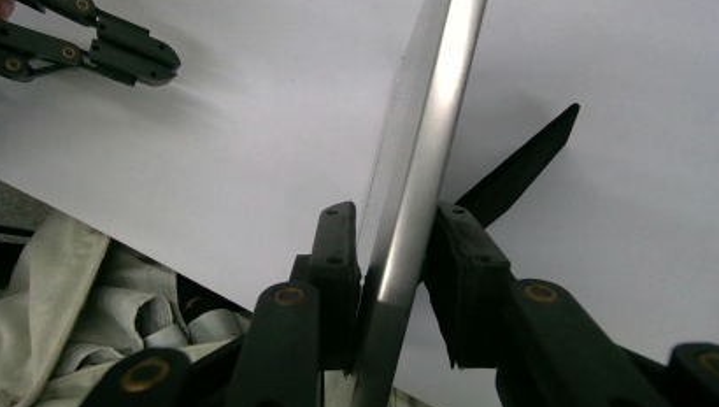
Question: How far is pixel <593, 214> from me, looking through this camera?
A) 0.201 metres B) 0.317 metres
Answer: A

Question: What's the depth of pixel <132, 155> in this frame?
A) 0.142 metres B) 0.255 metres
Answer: B

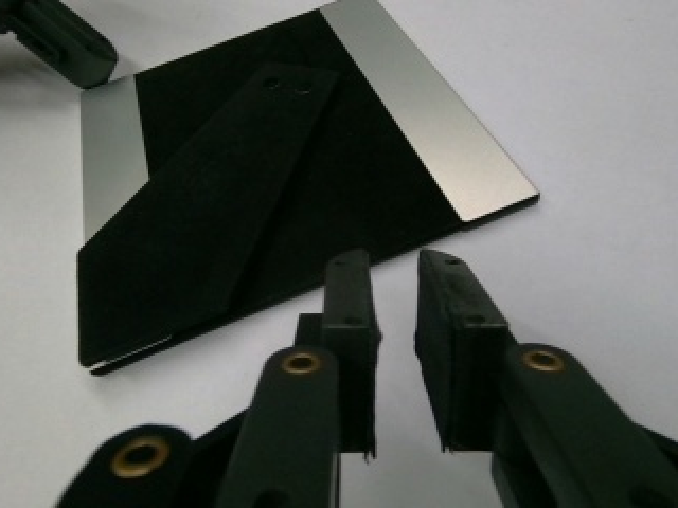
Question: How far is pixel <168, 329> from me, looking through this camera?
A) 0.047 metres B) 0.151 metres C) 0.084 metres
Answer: B

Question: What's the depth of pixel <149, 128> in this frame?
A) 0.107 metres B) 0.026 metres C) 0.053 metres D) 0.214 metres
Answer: D

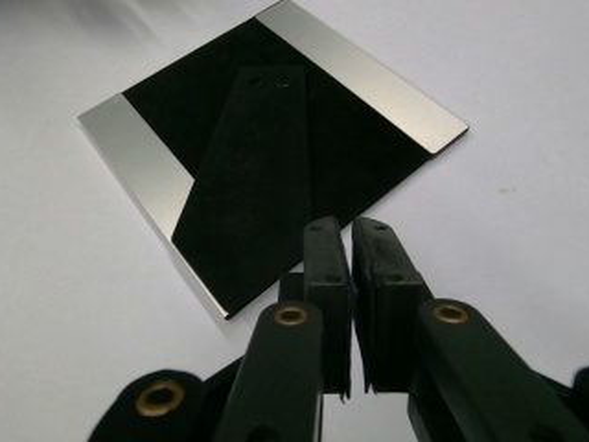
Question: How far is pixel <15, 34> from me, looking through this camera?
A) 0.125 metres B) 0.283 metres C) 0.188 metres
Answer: B

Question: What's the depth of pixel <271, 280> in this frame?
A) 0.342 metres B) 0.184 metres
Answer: B

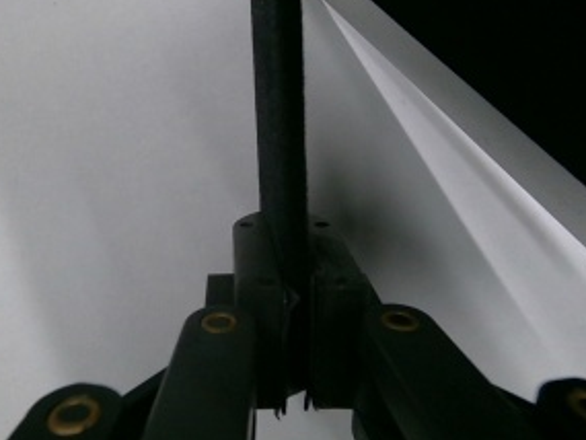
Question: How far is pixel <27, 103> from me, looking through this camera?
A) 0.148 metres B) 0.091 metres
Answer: A

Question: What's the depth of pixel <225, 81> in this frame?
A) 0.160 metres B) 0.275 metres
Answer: A

